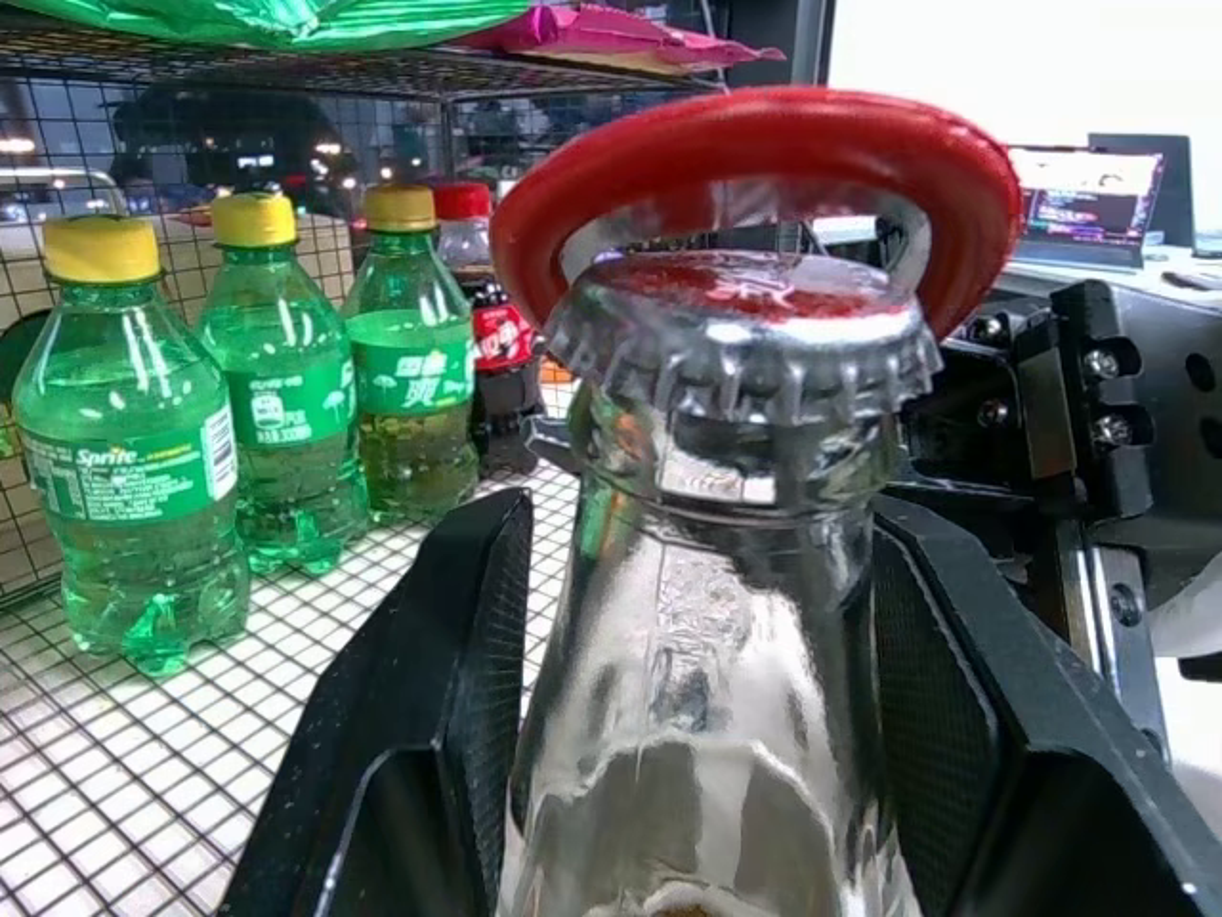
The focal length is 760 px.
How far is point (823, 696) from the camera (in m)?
0.074
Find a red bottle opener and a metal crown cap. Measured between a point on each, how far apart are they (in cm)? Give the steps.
Red bottle opener: at (749, 157), depth ≈ 5.7 cm
Metal crown cap: at (718, 335), depth ≈ 6.4 cm
Difference across the image ≈ 1.2 cm
Depth difference = 6.4 - 5.7 = 0.7 cm
Straight-line distance = √(difference across the image² + depth difference²) = √(1.2² + 0.7²) = 1.4 cm
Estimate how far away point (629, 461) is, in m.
0.073
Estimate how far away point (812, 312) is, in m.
0.067
